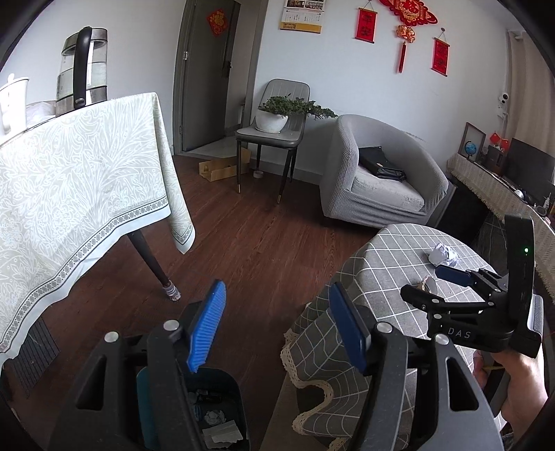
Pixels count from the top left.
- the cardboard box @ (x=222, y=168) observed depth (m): 1.56
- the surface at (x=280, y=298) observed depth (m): 0.84
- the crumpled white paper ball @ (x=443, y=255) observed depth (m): 0.30
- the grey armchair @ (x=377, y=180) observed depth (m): 1.06
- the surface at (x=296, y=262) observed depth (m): 1.01
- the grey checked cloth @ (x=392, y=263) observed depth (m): 0.31
